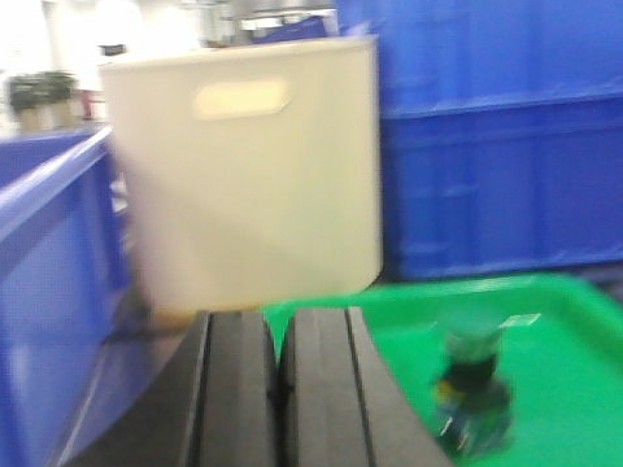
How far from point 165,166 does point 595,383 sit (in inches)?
13.84

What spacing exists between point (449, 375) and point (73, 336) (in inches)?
10.54

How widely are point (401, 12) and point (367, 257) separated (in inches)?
8.68

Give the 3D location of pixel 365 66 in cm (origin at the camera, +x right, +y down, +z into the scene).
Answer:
(4.6, -14.2, 54.0)

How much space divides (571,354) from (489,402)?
0.13m

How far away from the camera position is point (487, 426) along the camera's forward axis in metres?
0.37

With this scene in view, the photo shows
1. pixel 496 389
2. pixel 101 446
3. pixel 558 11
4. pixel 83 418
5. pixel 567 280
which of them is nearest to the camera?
pixel 101 446

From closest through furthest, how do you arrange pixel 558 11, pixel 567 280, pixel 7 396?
pixel 7 396 < pixel 567 280 < pixel 558 11

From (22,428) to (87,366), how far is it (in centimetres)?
15.5

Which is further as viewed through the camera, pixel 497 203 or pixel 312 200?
pixel 497 203

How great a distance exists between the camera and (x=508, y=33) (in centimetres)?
56.4

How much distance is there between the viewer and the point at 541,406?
0.41 meters

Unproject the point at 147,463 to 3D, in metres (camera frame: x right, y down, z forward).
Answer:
(-0.018, 0.025, 0.070)

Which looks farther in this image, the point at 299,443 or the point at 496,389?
the point at 496,389

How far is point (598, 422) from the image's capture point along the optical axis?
39.2 cm

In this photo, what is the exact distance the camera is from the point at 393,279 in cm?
62.4

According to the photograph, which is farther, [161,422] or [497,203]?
[497,203]

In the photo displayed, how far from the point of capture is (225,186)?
539mm

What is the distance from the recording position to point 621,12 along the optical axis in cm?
56.8

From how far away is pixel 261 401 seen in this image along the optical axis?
3.27 inches

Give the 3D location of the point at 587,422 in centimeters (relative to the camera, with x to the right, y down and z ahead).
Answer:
(16.0, 10.9, 39.3)

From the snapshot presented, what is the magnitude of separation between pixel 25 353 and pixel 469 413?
0.25 metres

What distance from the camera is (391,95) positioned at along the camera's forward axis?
0.57 meters
